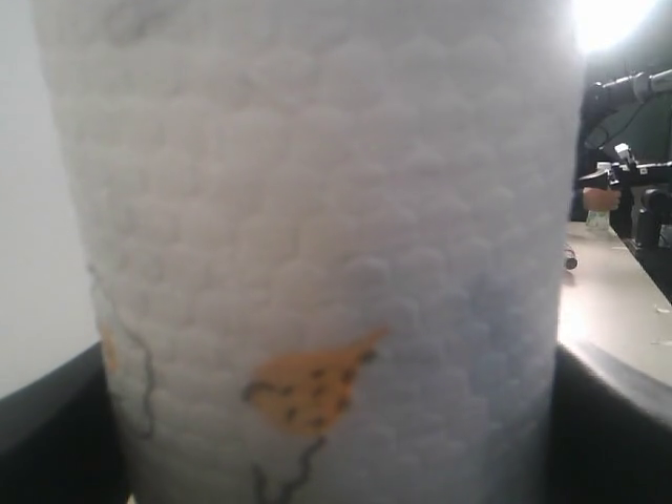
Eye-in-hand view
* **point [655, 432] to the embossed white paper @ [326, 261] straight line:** 1.9in
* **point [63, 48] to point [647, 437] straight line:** 3.4in
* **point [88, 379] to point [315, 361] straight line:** 1.5in
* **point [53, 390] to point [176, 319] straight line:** 1.1in
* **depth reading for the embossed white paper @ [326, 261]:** 2.3in
